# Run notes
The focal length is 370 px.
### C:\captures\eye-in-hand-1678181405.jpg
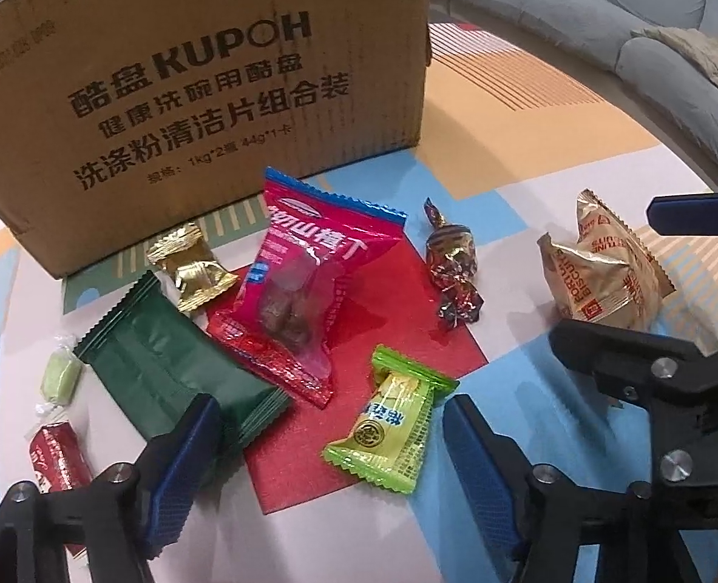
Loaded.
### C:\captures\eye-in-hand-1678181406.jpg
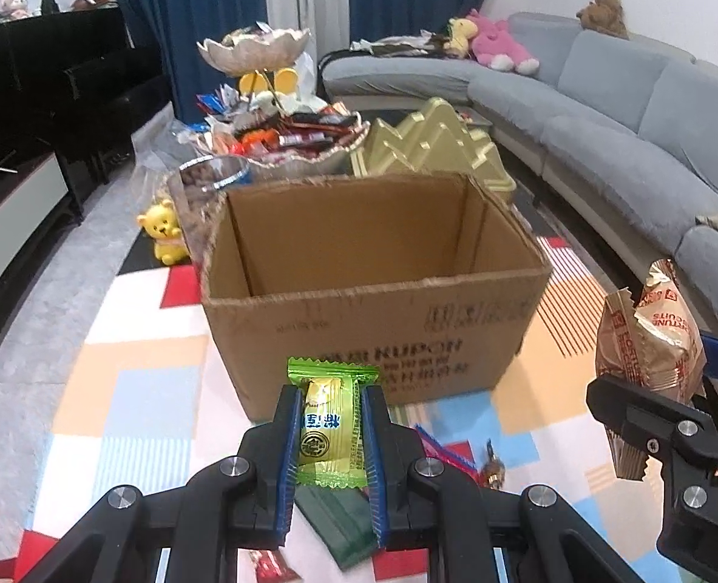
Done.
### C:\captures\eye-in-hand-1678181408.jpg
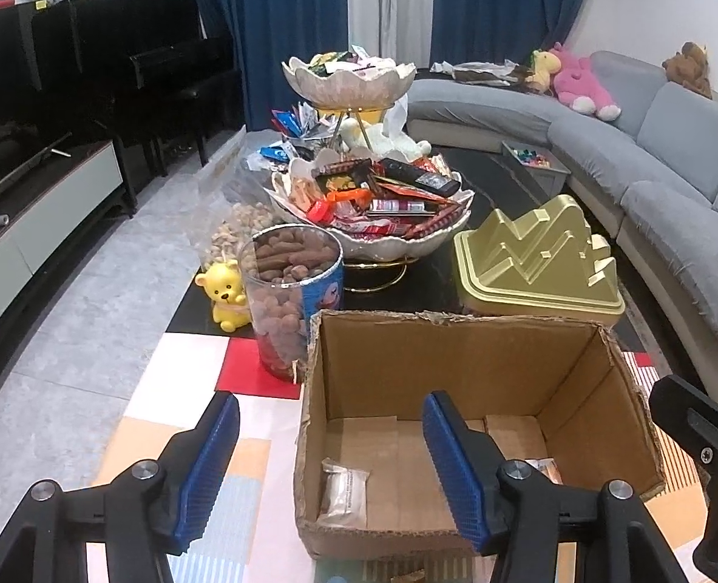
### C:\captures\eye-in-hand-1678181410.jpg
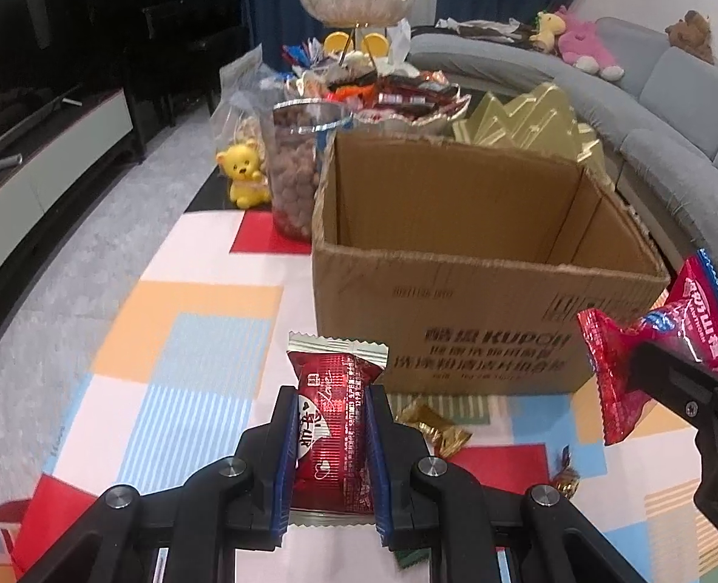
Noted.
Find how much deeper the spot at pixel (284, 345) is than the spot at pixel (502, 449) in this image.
around 2.5 inches
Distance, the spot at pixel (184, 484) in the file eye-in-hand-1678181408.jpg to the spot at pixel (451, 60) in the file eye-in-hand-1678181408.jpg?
around 106.8 inches
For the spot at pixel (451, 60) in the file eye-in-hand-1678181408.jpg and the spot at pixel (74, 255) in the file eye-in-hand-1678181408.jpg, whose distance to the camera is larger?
the spot at pixel (451, 60) in the file eye-in-hand-1678181408.jpg
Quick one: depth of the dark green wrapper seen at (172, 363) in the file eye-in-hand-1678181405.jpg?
around 5.1 inches
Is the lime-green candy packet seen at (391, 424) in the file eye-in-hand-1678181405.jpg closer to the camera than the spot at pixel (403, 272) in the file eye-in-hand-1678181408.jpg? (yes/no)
yes
